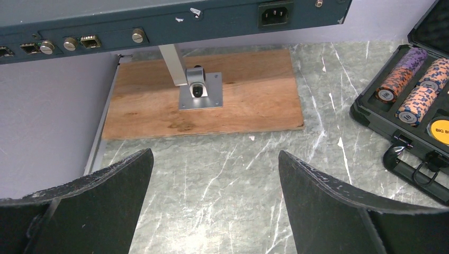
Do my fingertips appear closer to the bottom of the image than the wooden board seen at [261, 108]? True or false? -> true
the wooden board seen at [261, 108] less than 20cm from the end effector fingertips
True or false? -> false
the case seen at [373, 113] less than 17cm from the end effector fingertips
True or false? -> false
